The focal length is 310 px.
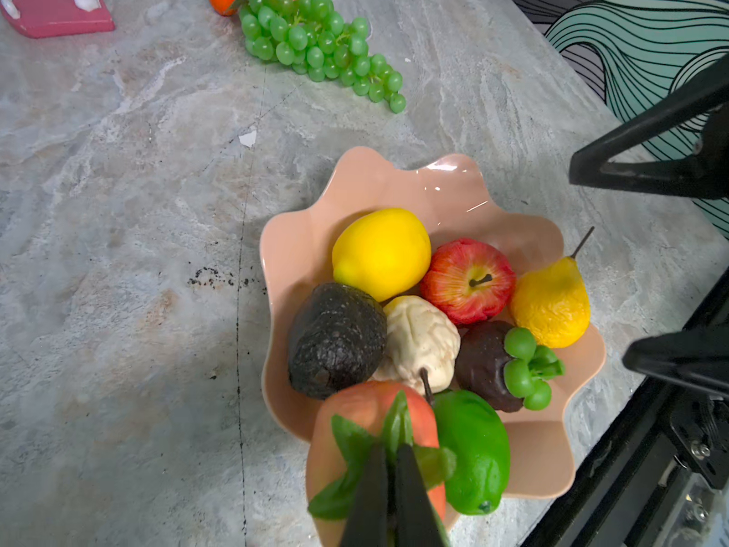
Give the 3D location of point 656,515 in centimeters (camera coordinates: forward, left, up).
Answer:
(23.9, -25.1, -19.4)

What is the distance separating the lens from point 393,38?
0.43 m

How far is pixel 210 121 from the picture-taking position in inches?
12.10

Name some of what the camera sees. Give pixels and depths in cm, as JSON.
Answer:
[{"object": "lemon", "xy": [382, 253], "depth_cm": 20.3}, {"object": "salmon-pink fruit bowl", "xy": [382, 180], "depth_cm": 25.8}, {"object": "green cap", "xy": [520, 377], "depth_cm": 17.8}, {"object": "yellow pear", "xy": [551, 303], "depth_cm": 20.1}]

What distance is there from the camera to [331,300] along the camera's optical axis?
0.17 metres

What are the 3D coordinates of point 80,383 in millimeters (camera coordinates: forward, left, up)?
(207, 179, -66)

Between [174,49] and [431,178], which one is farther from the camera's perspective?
[174,49]

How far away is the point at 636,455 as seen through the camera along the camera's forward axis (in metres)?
0.26

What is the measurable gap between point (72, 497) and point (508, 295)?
0.29 m

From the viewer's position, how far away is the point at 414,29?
0.45m

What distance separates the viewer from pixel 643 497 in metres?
0.24

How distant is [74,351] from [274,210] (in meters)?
0.16

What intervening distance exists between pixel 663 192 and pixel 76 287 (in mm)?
361

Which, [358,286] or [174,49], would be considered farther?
[174,49]

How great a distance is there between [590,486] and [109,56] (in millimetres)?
566

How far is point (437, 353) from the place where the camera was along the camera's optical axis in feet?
0.56

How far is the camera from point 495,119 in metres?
0.41

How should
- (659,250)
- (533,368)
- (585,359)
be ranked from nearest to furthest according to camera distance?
(533,368)
(585,359)
(659,250)
